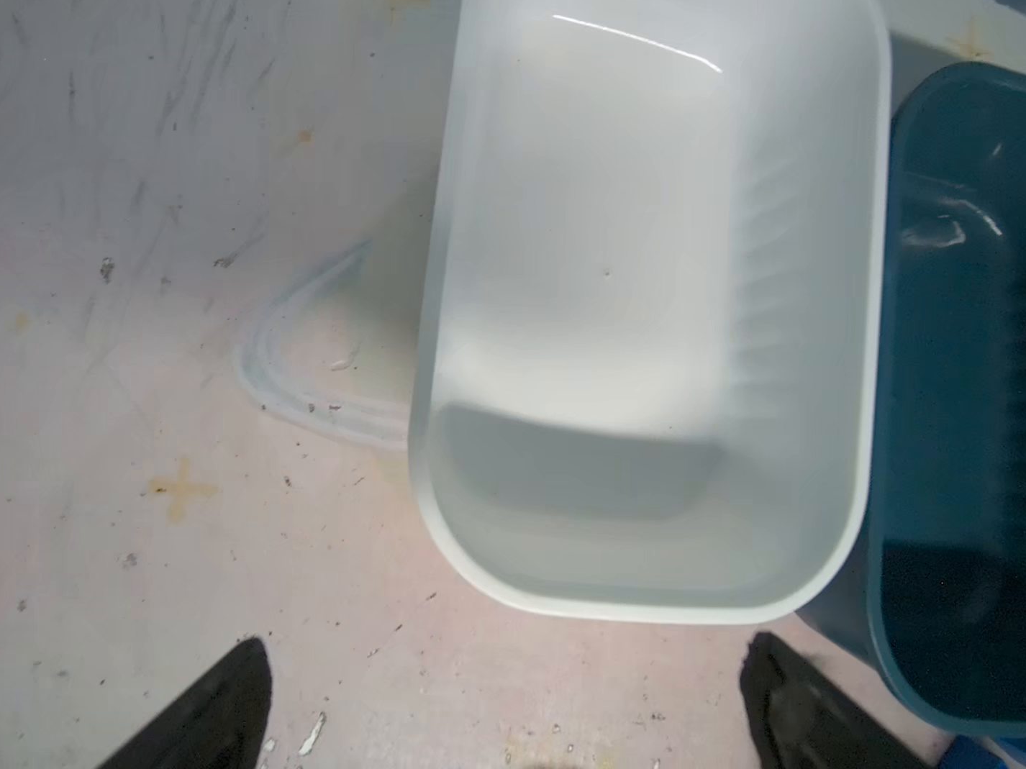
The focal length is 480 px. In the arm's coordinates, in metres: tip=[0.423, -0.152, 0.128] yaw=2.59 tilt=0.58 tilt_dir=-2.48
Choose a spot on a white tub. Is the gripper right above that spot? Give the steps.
White tub: at (639, 437)
Going straight down, the gripper lands at: (460, 573)
Error right in the image ≈ 0.093 m
Error up in the image ≈ 0.032 m
Image right, in the arm's axes = (cos(yaw), sin(yaw)) = (cos(2.59), sin(2.59)) = (-0.852, 0.524)
Image up, in the arm's axes = (-sin(yaw), cos(yaw)) = (-0.524, -0.852)
Move = error right × image right + error up × image up = 0.093 × (-0.852, 0.524) + 0.032 × (-0.524, -0.852) = (-0.096, 0.021) m
New position = tip + move = (0.423, -0.152) + (-0.096, 0.021) = (0.327, -0.131) m
Distance to move = √((-0.096)² + 0.021²) = 0.098 m
Lined up (within 0.02 m)? 0.098 ≥ 0.02, so no
